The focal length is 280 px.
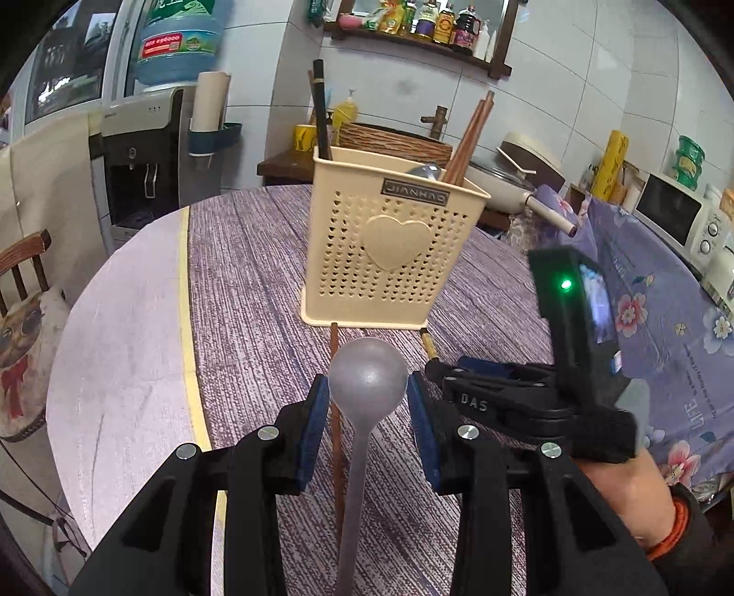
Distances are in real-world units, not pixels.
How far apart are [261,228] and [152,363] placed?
0.26 meters

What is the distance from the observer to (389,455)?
0.18 meters

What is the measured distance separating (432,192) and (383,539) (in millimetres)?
240

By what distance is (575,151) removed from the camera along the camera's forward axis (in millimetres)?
918

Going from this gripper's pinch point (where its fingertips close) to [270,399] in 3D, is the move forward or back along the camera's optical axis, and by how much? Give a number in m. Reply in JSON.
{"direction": "forward", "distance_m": 0.065}

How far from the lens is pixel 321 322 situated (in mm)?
265

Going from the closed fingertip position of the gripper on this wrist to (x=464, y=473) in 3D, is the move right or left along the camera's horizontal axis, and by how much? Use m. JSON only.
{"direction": "right", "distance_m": 0.026}

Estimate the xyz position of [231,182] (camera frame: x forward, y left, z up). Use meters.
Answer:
(0.805, 0.459, 0.423)

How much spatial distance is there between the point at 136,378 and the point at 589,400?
301 millimetres

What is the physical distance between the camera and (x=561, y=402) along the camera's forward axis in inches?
4.05

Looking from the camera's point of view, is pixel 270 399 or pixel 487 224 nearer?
pixel 270 399

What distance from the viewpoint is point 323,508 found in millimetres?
143

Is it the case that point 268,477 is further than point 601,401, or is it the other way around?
point 601,401

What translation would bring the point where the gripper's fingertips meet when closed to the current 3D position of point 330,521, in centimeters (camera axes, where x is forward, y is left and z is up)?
(0.7, 2.3, -9.8)

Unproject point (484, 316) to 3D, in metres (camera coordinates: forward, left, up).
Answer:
(0.338, -0.149, -0.011)

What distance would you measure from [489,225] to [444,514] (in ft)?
2.66

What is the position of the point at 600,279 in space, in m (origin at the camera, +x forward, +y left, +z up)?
(0.131, -0.146, 0.018)

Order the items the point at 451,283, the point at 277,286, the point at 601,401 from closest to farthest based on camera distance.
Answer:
1. the point at 601,401
2. the point at 277,286
3. the point at 451,283

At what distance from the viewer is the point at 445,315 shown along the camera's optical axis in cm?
32.1

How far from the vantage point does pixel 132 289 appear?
0.24 m

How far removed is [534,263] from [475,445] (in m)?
0.10

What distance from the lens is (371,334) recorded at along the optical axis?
0.27m

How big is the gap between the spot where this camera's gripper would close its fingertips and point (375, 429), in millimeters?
84

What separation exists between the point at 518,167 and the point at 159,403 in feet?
3.27

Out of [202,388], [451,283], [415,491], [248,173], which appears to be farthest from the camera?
[248,173]

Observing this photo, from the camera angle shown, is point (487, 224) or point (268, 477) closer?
point (268, 477)

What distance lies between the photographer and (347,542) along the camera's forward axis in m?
0.08
